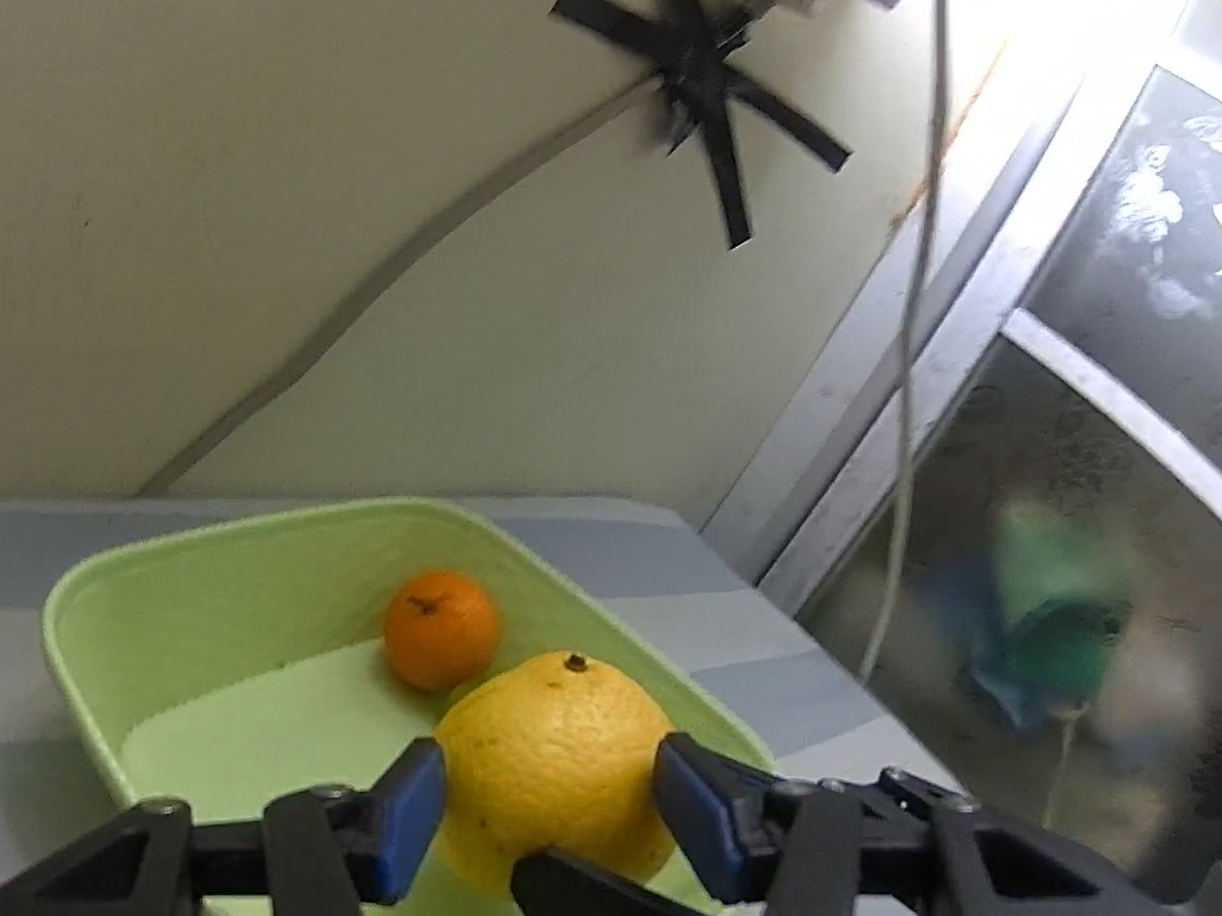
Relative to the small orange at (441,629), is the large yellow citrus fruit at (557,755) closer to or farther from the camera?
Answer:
closer
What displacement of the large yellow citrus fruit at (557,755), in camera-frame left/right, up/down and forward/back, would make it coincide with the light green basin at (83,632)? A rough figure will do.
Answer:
12 centimeters left, 2 centimeters up, 2 centimeters forward
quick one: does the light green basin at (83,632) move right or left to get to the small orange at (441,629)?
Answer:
right
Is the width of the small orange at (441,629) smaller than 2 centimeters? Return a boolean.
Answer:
false
